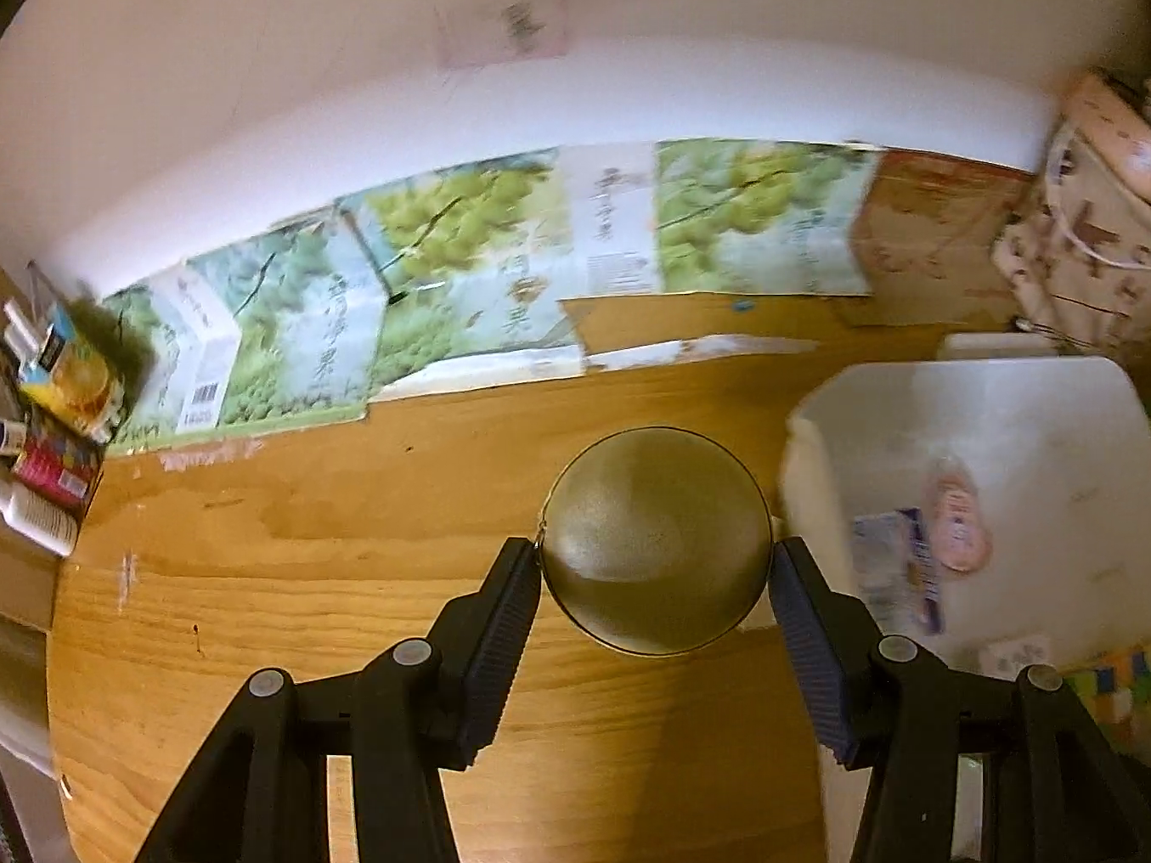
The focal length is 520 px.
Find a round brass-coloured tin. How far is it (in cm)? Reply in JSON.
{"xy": [656, 541], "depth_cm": 10.5}
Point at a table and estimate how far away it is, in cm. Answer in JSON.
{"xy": [310, 571], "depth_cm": 26.6}
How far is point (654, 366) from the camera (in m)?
0.338
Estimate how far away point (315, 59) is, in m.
0.195
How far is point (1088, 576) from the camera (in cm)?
25.7
